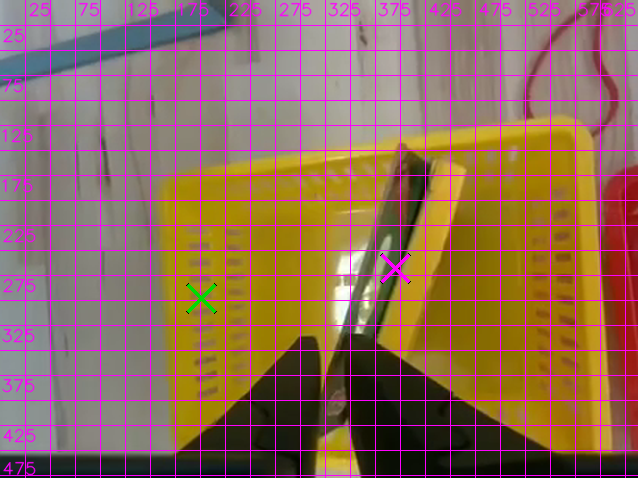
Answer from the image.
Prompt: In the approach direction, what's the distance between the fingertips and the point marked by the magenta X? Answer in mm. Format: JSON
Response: {"answer_mm": 12}

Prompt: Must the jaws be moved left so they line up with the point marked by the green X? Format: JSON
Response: {"answer": true}

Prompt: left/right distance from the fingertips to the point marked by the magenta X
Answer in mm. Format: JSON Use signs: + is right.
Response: {"right_mm": 15}

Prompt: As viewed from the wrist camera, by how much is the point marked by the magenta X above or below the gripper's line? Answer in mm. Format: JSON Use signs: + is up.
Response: {"up_mm": 17}

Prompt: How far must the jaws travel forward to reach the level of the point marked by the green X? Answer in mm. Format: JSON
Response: {"answer_mm": 92}

